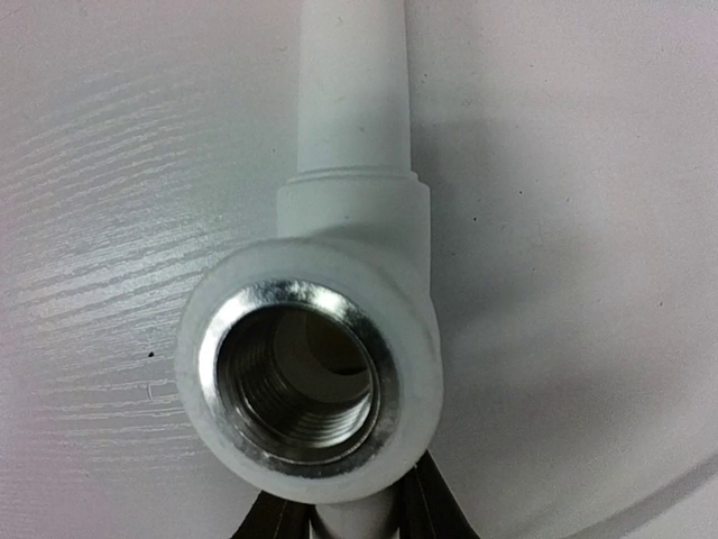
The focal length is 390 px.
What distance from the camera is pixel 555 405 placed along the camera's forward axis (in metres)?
0.119

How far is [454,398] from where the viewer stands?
0.363 ft

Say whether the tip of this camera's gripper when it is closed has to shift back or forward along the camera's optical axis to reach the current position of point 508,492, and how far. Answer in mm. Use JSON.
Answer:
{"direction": "forward", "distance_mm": 25}

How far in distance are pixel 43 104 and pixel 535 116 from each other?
0.153 meters

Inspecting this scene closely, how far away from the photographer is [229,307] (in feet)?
0.156

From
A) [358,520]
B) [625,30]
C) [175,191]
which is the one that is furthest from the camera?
[625,30]

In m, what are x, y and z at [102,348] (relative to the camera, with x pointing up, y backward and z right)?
(-0.022, -0.091, -0.069)

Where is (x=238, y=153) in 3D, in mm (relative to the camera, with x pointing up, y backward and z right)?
(30, -94, -29)

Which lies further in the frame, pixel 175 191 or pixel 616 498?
pixel 616 498

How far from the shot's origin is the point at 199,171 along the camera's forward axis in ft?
0.304

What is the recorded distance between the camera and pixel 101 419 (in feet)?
0.302

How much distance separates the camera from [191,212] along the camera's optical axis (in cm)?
9.3

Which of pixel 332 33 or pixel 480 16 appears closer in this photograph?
pixel 332 33

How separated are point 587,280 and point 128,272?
0.143 m

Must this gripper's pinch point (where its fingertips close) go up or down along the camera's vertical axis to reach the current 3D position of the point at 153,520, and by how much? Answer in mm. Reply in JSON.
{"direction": "down", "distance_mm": 31}

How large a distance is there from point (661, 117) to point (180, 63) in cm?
18.4

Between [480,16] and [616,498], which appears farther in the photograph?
[616,498]

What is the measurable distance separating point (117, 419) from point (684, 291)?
22.5 cm

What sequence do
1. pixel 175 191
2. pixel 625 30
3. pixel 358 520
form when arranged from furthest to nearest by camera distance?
1. pixel 625 30
2. pixel 175 191
3. pixel 358 520

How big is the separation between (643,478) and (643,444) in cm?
2.6

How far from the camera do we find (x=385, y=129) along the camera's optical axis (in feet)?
0.256

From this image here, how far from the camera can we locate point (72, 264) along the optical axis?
0.088 metres

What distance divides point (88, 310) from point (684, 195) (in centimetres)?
22.9

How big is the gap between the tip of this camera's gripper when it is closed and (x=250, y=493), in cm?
3.8

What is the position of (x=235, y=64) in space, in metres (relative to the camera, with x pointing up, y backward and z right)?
(0.056, -0.092, -0.031)

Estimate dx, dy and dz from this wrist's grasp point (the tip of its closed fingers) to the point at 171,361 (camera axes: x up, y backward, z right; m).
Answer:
(0.027, -0.001, -0.051)

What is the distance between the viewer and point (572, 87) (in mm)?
111
